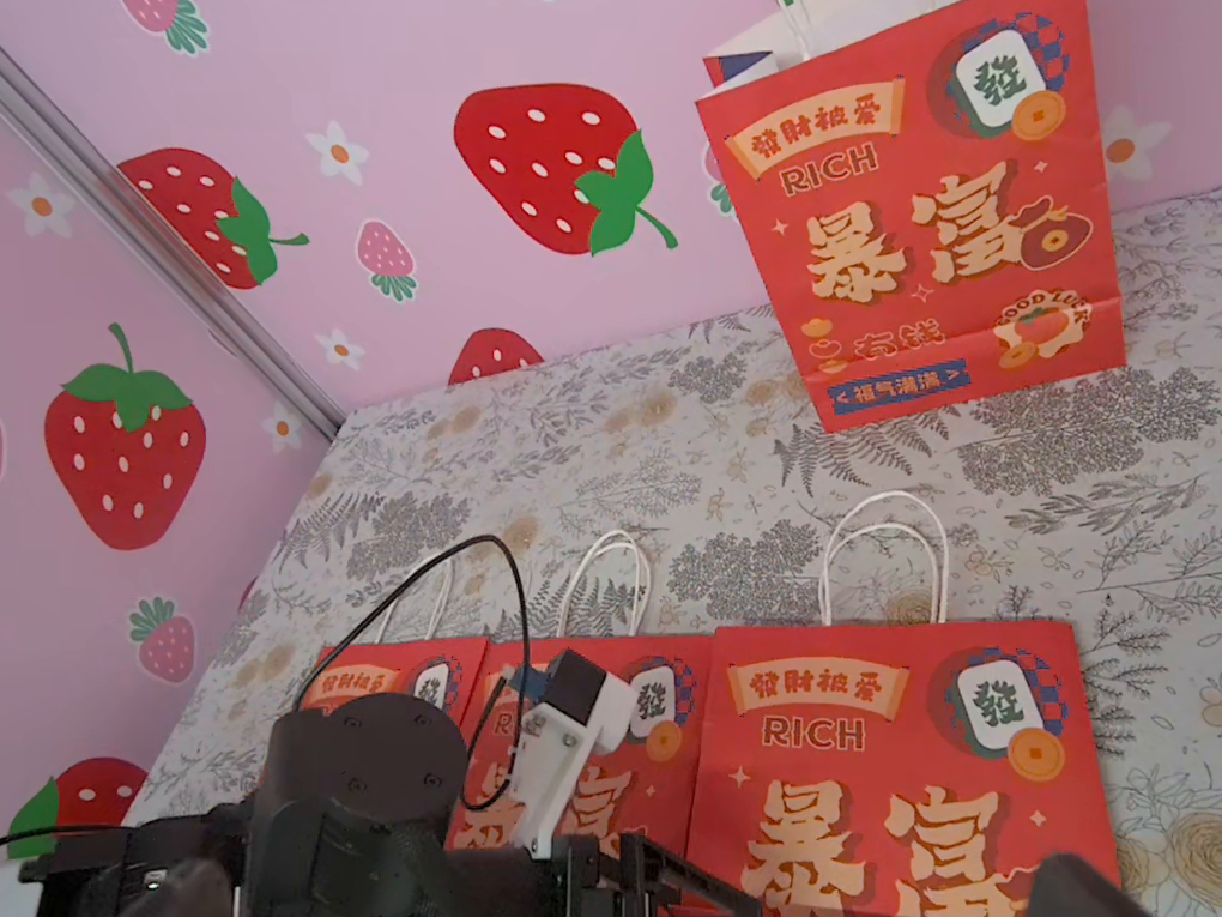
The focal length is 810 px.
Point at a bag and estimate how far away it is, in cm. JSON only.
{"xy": [905, 109], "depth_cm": 46.5}
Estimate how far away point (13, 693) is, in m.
0.75
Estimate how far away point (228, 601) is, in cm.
94.9
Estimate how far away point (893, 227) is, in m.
0.52
